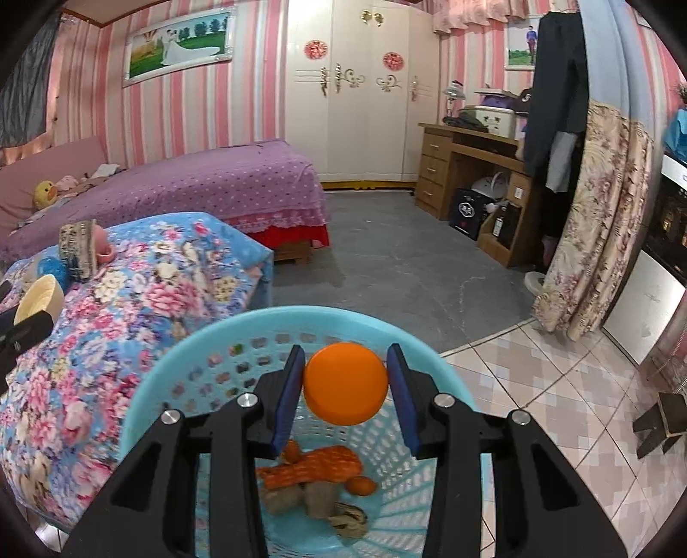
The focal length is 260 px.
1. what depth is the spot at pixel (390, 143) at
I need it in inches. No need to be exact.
92 in
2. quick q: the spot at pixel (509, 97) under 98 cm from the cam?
nope
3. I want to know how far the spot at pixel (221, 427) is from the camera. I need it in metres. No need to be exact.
0.06 m
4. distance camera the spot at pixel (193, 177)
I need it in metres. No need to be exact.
0.91 m
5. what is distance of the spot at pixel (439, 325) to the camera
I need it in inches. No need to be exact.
38 in
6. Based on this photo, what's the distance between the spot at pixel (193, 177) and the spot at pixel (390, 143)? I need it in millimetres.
2034 mm
